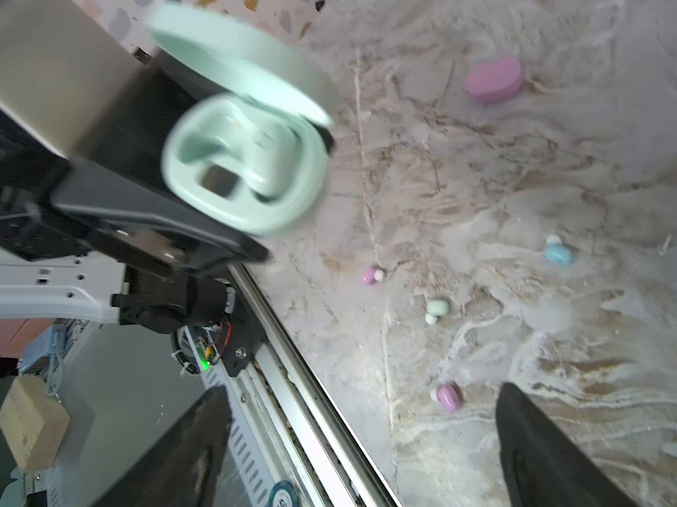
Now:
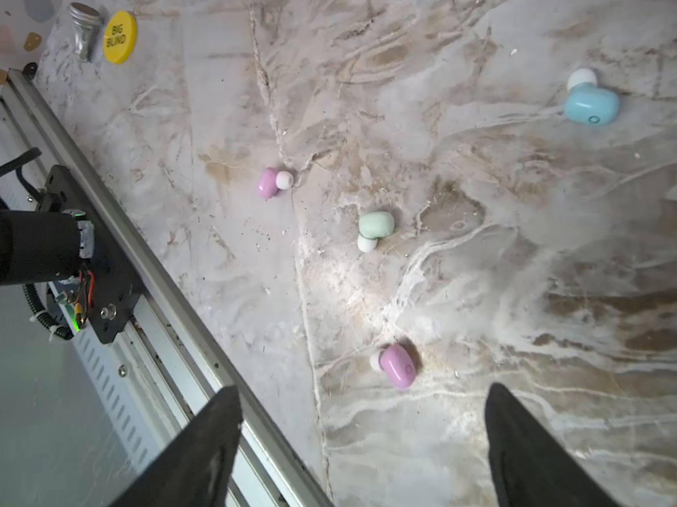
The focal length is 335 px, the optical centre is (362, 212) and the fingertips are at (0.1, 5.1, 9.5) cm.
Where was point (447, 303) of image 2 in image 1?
[480, 360]
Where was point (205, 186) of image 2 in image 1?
[321, 273]
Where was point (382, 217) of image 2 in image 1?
[442, 303]
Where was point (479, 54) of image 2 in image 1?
[500, 217]
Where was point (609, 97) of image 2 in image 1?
[567, 251]
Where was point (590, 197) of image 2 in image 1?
[561, 303]
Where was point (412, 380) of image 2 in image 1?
[457, 410]
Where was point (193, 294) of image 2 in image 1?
[305, 345]
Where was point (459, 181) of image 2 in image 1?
[488, 287]
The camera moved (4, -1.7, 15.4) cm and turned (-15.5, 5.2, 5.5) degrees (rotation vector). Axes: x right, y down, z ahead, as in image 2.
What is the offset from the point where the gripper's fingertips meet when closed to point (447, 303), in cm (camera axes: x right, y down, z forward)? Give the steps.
Same point in image 1: (480, 360)
Lens distortion: small, but non-square pixels can throw off triangulation
Estimated depth ≈ 18.7 cm
Right of the camera ≈ 4.7 cm
Down from the camera ≈ 4.7 cm
Offset = (right, down, depth) - fingertips = (4.7, 4.7, 18.7) - (0.1, 5.1, 9.5) = (4.6, -0.4, 9.2) cm
Between the fingers? no
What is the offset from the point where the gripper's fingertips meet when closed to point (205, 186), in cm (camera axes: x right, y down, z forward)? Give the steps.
Same point in image 1: (321, 273)
Lens distortion: small
Corrected for the turn = (321, 273) rotated by (15.5, -5.2, -5.5) degrees = (292, 187)
Shift in x = 292 - 205 = 87 px
Pixels from centre = 292 - 362 = -70 px
Depth = (focal length · move right - pixels from centre · move ahead) / shift = (335 · 4 - (-70) · 15.4) / 87 = (1340 - (-1078)) / 87 = 2418 / 87 = 27.8 cm
Right of the camera ≈ -13.0 cm
Down from the camera ≈ -2.0 cm
Offset = (right, down, depth) - fingertips = (-13.0, -2.0, 27.8) - (0.1, 5.1, 9.5) = (-13.1, -7.1, 18.3) cm
Between the fingers? no
